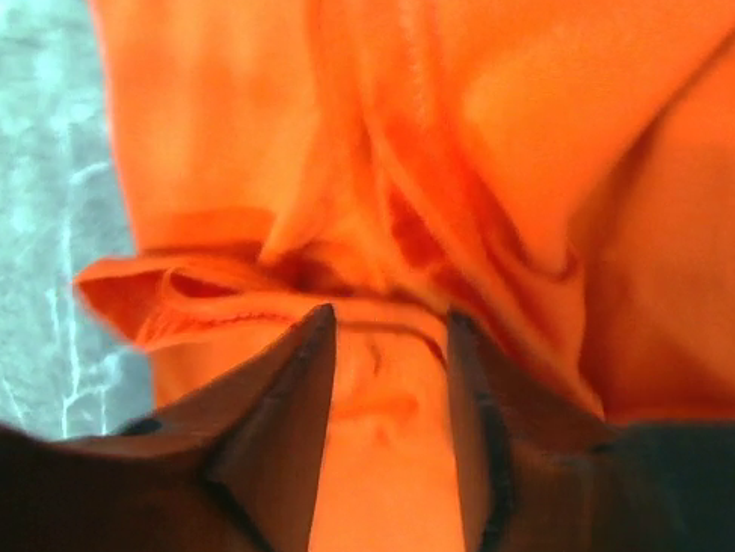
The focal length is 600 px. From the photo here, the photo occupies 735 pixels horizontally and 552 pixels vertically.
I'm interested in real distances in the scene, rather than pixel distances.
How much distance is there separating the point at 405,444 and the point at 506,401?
9.2cm

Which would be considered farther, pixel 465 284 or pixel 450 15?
pixel 465 284

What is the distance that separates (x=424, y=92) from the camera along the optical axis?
0.126 m

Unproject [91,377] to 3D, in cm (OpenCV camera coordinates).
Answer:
(-13.8, 5.1, 30.9)

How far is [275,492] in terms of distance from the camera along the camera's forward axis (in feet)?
0.304

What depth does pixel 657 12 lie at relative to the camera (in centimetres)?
10.1

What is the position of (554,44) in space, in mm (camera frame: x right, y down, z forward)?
(37, -45, 112)

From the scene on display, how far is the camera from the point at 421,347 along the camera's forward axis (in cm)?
15.7

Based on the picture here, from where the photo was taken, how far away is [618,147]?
0.114m

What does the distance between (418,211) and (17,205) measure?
218 mm

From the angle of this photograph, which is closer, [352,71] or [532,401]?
[532,401]

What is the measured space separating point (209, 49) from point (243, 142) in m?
0.027

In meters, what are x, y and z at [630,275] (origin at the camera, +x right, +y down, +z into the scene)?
(0.059, 0.000, 0.128)

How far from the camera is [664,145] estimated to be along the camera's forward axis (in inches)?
4.55

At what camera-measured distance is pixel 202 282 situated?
0.591 ft

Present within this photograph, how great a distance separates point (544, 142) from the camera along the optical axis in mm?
119

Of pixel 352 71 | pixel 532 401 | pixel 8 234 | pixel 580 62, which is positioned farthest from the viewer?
pixel 8 234

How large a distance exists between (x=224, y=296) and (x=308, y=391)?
0.071 metres

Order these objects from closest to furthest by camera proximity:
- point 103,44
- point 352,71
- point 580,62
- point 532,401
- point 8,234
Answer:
1. point 532,401
2. point 580,62
3. point 352,71
4. point 103,44
5. point 8,234

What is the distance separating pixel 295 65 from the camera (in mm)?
145

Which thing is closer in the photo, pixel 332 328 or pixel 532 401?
pixel 532 401

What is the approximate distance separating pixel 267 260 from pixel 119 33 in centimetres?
8.0

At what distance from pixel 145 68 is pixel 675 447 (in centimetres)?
18.1
